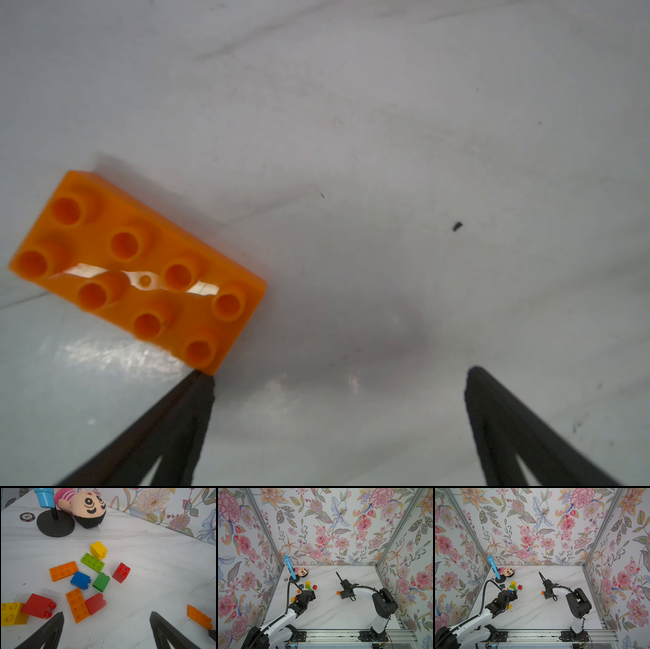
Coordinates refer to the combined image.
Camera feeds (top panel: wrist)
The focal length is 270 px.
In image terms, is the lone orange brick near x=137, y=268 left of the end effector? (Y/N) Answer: Y.
